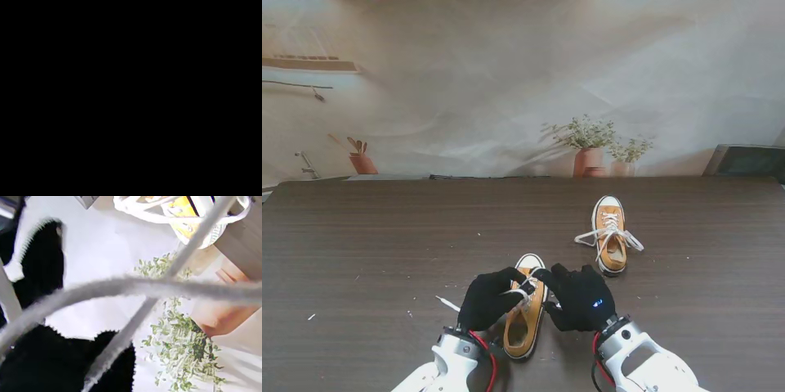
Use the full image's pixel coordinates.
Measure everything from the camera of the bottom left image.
Check the photo: how much farther is the surface at (79,204) than the surface at (226,274)? Roughly is fine.
Around 7 in deeper.
Check the photo: how much farther is the surface at (79,204) than the surface at (171,332)? Roughly is fine.
Around 7 in deeper.
Check the photo: how much farther is the surface at (204,378) than the surface at (6,197)? Roughly is fine.
Around 16 in deeper.
Check whether the distance from the camera to the surface at (157,346) is below 10 in. Return a boolean.
False
